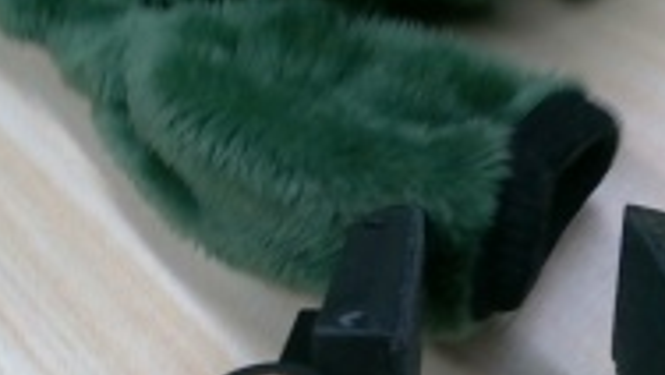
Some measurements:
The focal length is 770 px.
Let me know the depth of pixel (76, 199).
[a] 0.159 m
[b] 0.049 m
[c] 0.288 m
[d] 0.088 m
[a] 0.159 m
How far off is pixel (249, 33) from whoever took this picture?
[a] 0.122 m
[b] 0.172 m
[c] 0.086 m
[a] 0.122 m
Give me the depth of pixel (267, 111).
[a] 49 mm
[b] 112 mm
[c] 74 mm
[b] 112 mm
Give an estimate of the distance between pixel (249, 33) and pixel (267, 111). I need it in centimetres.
1.7 cm
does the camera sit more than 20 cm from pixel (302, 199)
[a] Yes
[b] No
[b] No
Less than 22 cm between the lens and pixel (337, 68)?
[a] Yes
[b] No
[a] Yes
